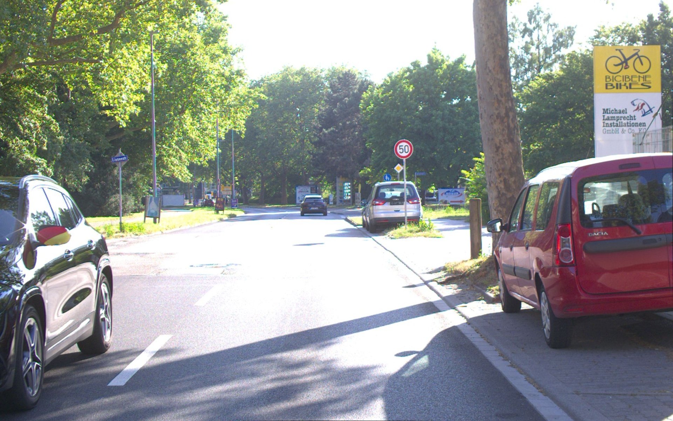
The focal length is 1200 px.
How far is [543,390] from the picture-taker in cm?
884

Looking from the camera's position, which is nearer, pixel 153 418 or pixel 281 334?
pixel 153 418

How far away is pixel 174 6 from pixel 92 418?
44.1m

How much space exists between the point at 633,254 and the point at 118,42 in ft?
141

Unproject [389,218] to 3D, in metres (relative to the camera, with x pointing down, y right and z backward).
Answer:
(0.40, 1.86, -40.20)

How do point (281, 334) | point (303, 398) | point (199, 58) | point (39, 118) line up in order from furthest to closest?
point (199, 58) → point (39, 118) → point (281, 334) → point (303, 398)

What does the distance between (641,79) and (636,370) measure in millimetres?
23691

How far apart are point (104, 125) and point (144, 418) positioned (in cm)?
6936

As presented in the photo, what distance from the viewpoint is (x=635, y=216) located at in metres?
10.9

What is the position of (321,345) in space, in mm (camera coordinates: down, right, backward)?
(1285, -113, -11152)

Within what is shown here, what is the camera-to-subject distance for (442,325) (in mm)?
12851

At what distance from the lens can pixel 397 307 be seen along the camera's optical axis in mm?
14488

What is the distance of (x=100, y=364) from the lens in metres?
10.1

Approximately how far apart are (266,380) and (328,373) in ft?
2.40

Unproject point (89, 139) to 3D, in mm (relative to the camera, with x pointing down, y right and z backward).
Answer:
(-3634, -13526, -66296)

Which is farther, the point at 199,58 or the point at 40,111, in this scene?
the point at 199,58

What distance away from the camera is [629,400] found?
814 cm

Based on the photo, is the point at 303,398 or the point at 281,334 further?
the point at 281,334

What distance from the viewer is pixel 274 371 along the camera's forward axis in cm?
958

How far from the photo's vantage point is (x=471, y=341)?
11310 millimetres

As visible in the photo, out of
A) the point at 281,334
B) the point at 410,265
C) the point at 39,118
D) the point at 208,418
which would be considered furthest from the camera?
the point at 39,118

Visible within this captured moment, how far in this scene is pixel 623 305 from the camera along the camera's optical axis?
32.8ft

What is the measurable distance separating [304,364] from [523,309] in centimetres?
405
